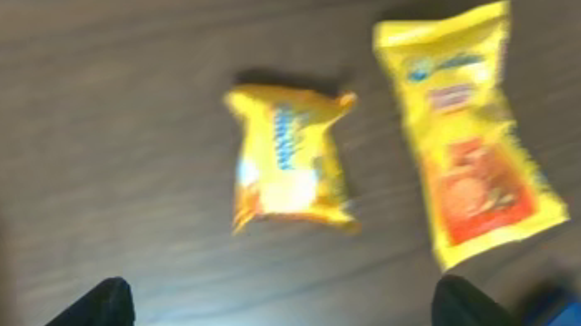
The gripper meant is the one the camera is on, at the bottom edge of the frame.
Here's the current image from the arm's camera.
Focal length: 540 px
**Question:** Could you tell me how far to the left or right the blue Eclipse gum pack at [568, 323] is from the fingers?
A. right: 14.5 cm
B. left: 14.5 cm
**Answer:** A. right: 14.5 cm

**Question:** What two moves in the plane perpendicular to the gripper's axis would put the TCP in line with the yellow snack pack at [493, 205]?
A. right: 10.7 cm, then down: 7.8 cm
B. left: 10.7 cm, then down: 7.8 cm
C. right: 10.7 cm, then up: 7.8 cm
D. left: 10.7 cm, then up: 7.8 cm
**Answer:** A. right: 10.7 cm, then down: 7.8 cm

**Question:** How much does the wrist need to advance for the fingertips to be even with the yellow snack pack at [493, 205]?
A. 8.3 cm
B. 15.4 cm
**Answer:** B. 15.4 cm

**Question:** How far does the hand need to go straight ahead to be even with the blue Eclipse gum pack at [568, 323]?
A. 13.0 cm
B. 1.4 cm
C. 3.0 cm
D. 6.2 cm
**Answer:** A. 13.0 cm

